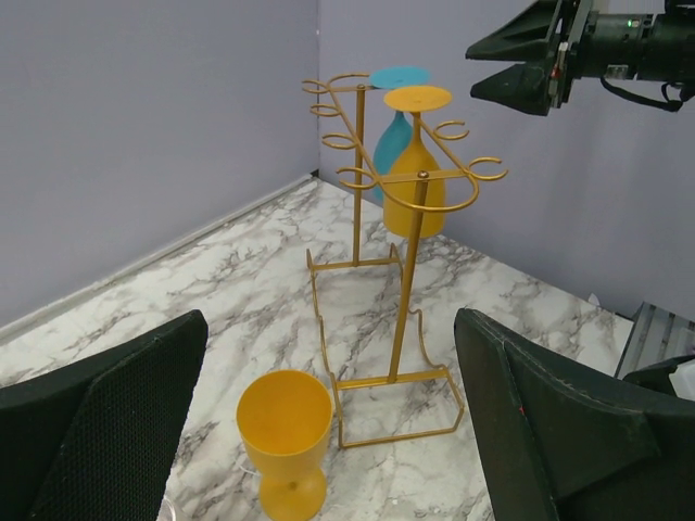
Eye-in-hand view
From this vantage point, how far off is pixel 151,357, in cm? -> It's roughly 10.7 cm from the lens.
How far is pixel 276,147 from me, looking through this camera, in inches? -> Somewhere near 36.3 in.
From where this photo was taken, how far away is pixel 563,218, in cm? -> Approximately 74.7 cm.
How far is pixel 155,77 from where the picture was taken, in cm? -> It's about 65.1 cm away.
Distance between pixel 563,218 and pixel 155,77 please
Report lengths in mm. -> Best guess: 713 mm.
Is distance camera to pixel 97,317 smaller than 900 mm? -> Yes
